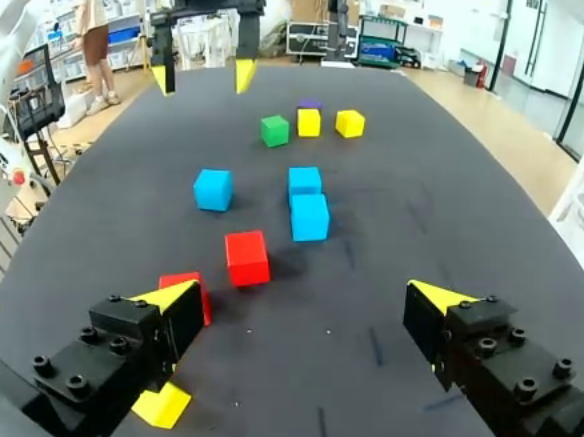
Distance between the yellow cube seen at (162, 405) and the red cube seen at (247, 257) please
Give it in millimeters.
Around 122 millimeters, point to point.
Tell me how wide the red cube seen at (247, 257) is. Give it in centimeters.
It's about 2.9 centimeters across.
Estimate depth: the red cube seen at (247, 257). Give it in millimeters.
Looks like 196 millimeters.
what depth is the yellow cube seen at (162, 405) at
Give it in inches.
Somewhere near 4.0 inches.
